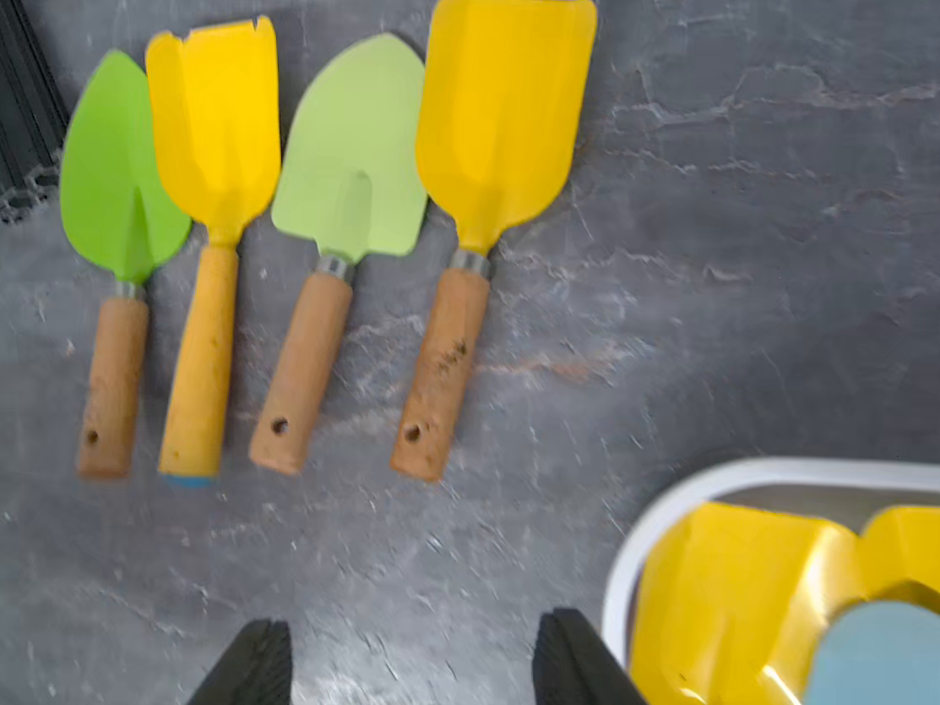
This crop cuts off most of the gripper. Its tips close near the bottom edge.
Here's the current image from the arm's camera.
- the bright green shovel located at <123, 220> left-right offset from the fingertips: 15.4 centimetres to the left
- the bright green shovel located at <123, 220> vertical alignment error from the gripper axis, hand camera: 0.7 centimetres up
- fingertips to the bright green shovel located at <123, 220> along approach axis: 23.0 centimetres
